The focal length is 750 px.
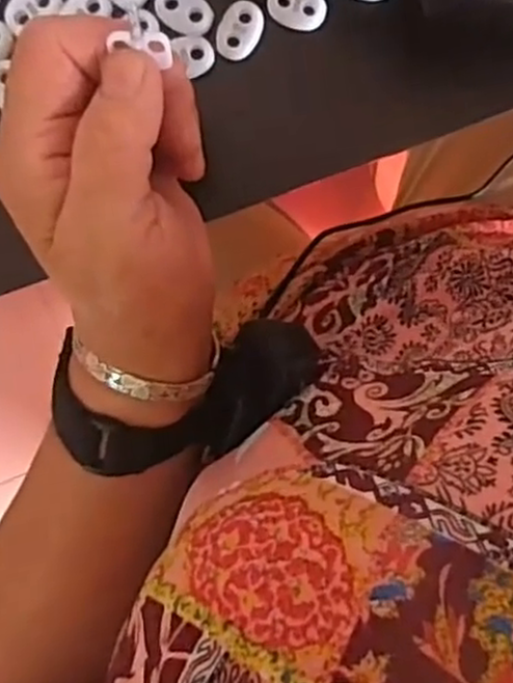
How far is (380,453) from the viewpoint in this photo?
25.1 cm

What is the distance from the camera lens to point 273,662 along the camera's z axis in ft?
0.712

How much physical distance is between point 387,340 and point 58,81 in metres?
0.185

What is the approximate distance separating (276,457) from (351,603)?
70 millimetres

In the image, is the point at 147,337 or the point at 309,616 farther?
the point at 147,337

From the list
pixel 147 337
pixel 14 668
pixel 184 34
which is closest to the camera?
pixel 147 337

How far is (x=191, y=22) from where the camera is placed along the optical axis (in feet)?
0.933

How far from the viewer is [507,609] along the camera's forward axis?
7.69 inches

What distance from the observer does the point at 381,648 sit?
208 millimetres

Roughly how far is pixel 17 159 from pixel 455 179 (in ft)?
1.302

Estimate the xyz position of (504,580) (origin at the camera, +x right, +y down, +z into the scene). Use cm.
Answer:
(6.7, 6.5, 20.3)

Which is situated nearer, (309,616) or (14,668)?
(309,616)

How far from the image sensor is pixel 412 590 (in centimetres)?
21.3

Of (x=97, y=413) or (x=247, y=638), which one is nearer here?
(x=247, y=638)

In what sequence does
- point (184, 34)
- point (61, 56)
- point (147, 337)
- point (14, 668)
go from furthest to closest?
point (14, 668)
point (184, 34)
point (147, 337)
point (61, 56)

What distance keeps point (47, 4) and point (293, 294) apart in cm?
17.9

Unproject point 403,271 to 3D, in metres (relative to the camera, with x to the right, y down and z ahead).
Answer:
(0.072, -0.034, 0.358)

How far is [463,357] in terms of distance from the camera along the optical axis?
0.293 m

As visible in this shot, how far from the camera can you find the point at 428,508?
227 millimetres

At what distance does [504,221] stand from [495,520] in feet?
0.715

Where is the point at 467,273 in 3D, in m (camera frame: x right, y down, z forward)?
(0.100, -0.032, 0.346)

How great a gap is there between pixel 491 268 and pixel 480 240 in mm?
41

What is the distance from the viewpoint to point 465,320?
12.45 inches
